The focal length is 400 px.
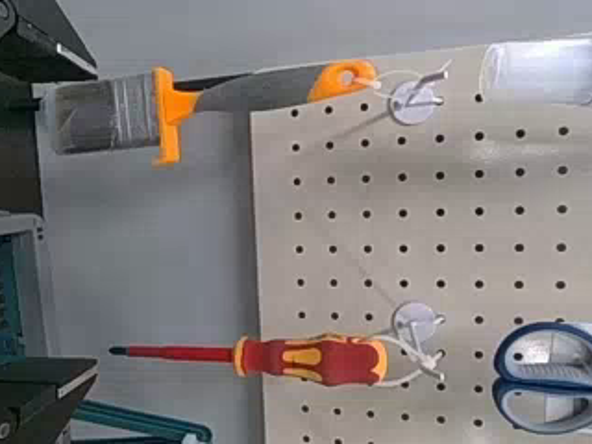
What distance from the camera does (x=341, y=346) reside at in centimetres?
25.5

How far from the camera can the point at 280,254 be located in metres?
0.356

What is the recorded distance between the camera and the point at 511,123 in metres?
0.310

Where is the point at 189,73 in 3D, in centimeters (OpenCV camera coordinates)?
(-10.4, -14.5, 39.0)

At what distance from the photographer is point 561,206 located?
30.8 cm

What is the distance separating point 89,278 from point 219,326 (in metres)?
0.159

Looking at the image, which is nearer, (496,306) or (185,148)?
(496,306)

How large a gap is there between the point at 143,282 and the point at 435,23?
37.1cm

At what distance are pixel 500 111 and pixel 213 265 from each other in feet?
0.941

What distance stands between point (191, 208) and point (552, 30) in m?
0.348

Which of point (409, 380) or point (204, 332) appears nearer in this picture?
point (409, 380)

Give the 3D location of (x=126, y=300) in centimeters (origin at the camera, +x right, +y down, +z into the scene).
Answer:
(-18.3, 8.5, 42.6)

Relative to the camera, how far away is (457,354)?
330 millimetres

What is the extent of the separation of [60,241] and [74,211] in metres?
0.040

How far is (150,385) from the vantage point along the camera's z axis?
42.9 centimetres

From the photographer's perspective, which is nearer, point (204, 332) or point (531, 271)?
point (531, 271)

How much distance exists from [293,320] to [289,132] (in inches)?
6.55

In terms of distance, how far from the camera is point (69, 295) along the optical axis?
443 millimetres

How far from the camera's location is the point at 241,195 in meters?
0.390

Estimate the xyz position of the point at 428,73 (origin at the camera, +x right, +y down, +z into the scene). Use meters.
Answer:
(0.104, -0.118, 0.320)

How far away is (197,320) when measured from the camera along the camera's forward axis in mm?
409
